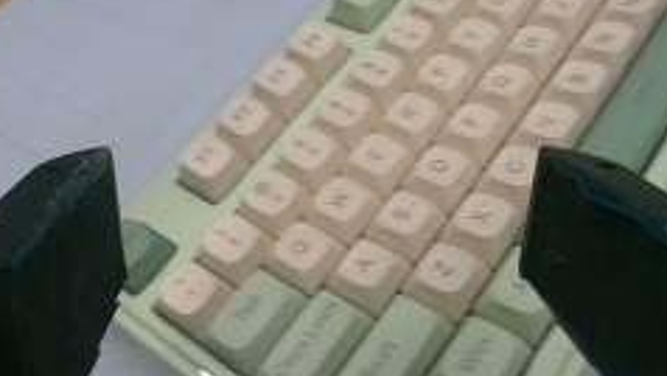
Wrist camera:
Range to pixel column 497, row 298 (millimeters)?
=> ~152 millimeters.
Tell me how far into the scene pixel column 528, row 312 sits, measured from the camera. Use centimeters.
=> ~14.8 centimeters.
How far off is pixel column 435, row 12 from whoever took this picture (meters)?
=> ~0.215 meters.
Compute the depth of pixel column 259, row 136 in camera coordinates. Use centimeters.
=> ~19.8 centimeters.
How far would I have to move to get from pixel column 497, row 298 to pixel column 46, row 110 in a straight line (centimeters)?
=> ~24.0 centimeters.
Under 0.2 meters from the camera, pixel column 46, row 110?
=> Nope.
